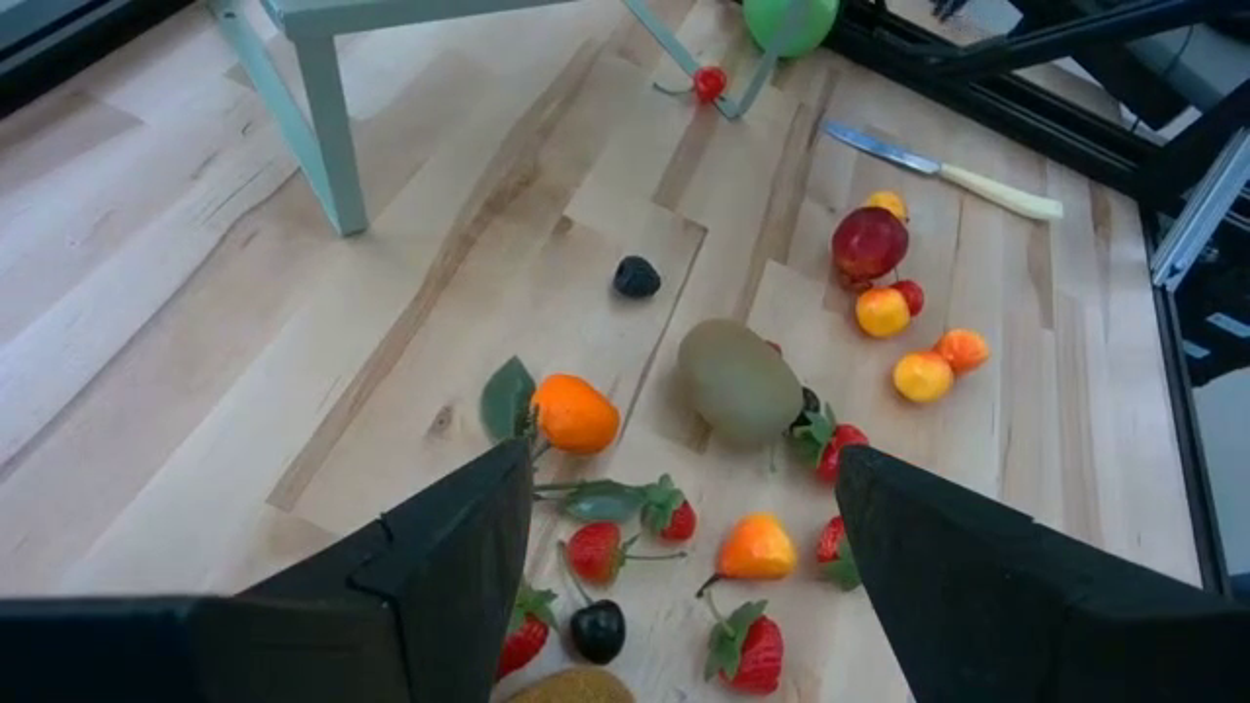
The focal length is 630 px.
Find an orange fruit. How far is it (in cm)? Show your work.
Location: (579, 418)
Edge pixels: (541, 383), (604, 445)
Apparent size = √((604 - 541)² + (445 - 383)²) = 88 px
Physical size ≈ 4.1 cm
Depth = focal length · physical size / apparent size = 630 · 4.1 / 88 = 29.4 cm
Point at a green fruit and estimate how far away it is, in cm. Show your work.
Location: (745, 387)
Edge pixels: (687, 333), (784, 430)
Apparent size = √((784 - 687)² + (430 - 333)²) = 137 px
Physical size ≈ 7.1 cm
Depth = focal length · physical size / apparent size = 630 · 7.1 / 137 = 32.6 cm
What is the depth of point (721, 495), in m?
0.33
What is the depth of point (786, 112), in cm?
50.7
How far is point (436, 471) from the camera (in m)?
0.29
